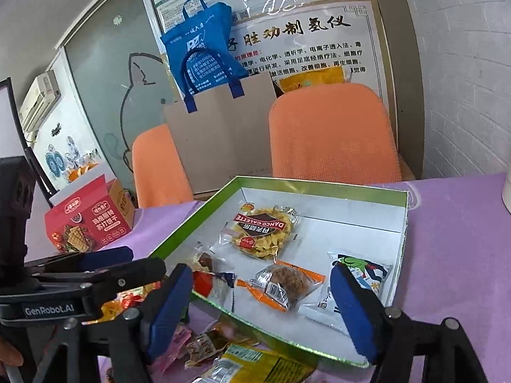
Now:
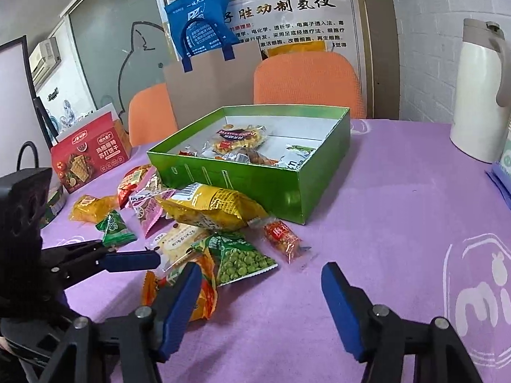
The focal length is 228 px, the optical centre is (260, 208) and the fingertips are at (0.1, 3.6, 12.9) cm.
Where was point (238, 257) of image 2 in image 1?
out of view
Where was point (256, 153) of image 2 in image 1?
[292, 271]
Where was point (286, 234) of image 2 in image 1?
out of view
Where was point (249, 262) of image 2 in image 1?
out of view
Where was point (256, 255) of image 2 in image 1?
out of view
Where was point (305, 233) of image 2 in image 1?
out of view
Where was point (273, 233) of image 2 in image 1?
out of view
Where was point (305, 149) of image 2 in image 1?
[356, 263]
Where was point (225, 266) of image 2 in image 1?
out of view
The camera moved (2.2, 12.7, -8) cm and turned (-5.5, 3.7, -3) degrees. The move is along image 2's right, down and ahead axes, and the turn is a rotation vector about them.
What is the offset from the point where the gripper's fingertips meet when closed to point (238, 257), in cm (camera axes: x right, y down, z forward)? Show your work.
Match in image 1: out of view, so can't triangulate
Depth ≈ 19.8 cm
Right of the camera = (x - centre x) * depth / focal length = (238 - 260) * 19.8 / 228 = -1.9 cm
Down from the camera = (y - centre y) * depth / focal length = (257 - 208) * 19.8 / 228 = 4.3 cm
From the fingertips = (right, down, depth) - fingertips = (-1.9, 4.3, 19.8) - (0.1, 3.6, 12.9) = (-2.0, 0.7, 6.9) cm
Between the fingers? no
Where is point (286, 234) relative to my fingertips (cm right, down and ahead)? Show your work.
Match in image 1: out of view, so can't triangulate
Depth ≈ 21.4 cm
Right of the camera = (x - centre x) * depth / focal length = (286 - 260) * 21.4 / 228 = 2.4 cm
Down from the camera = (y - centre y) * depth / focal length = (234 - 208) * 21.4 / 228 = 2.4 cm
From the fingertips = (right, down, depth) - fingertips = (2.4, 2.4, 21.4) - (0.1, 3.6, 12.9) = (2.3, -1.2, 8.5) cm
Between the fingers? no
